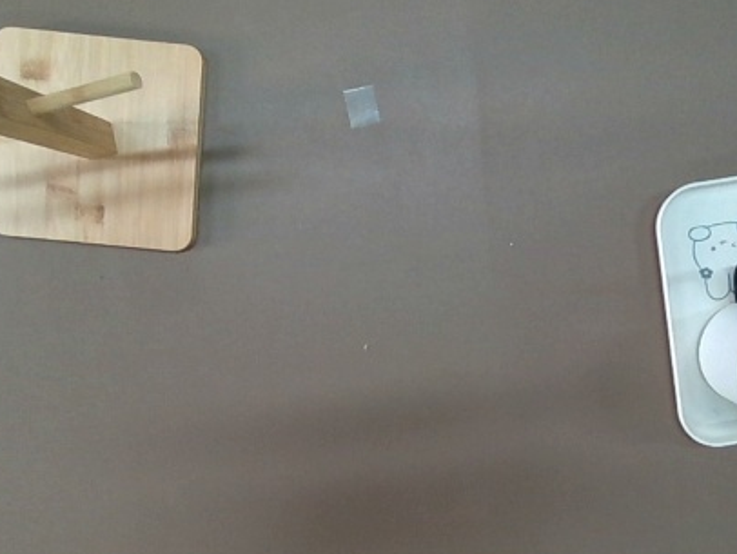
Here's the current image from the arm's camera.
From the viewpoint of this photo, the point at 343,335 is 579 mm away.
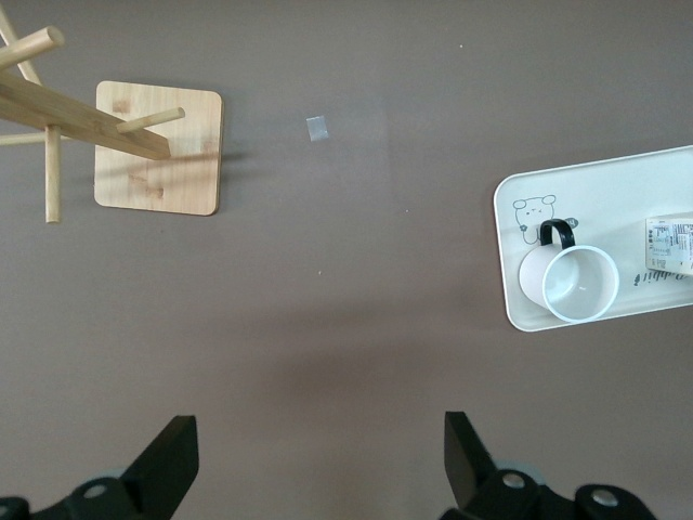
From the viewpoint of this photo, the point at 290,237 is 572 mm away.
